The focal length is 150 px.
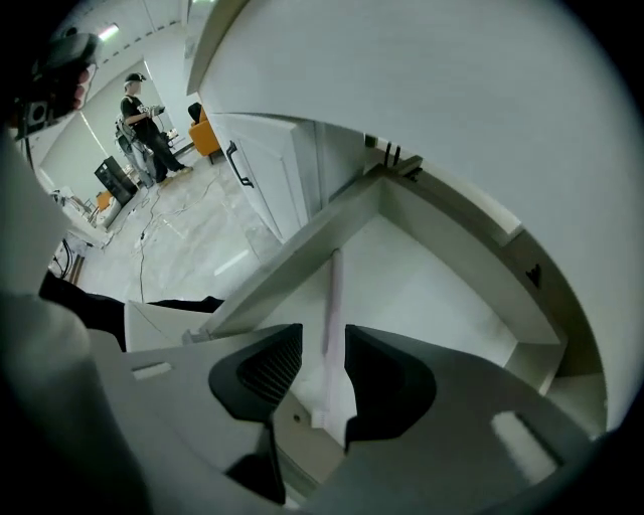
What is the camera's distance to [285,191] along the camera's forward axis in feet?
0.583

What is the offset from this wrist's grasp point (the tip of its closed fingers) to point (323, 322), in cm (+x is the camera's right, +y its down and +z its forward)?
(0.7, 1.5, 3.3)

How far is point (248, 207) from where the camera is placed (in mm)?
958

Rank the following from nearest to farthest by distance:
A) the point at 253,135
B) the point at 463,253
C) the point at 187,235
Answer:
1. the point at 463,253
2. the point at 253,135
3. the point at 187,235

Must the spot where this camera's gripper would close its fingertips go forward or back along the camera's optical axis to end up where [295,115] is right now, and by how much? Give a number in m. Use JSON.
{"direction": "back", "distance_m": 0.033}

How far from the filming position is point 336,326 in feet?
0.440

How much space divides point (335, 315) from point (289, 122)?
164mm

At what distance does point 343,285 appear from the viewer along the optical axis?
0.494 ft

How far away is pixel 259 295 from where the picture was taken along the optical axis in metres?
0.121

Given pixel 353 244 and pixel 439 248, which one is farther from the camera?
pixel 353 244

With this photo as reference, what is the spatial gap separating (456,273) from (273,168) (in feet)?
0.745

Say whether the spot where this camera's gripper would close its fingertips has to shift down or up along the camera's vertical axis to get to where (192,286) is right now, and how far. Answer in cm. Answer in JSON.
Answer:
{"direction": "down", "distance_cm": 14.0}

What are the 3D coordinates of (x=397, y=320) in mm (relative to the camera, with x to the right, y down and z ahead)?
(69, 63, 125)

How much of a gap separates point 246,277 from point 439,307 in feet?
2.533

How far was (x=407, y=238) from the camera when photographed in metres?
0.149

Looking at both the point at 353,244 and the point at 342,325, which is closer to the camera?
the point at 342,325

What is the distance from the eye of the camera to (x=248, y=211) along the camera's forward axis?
937mm

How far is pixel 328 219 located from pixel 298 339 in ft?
0.307

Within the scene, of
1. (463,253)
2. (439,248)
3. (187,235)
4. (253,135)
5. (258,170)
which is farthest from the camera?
(187,235)

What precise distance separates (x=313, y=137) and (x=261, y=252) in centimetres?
74.6

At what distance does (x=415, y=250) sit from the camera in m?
0.142

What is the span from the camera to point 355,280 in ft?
0.491

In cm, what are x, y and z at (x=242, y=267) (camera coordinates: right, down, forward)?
(-42.4, 7.8, 73.5)

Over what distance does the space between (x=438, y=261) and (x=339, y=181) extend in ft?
0.414

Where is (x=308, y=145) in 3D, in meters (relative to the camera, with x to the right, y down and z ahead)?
(-0.011, -0.080, 0.100)

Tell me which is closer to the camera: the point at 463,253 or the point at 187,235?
the point at 463,253

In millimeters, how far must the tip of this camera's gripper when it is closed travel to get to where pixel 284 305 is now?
59
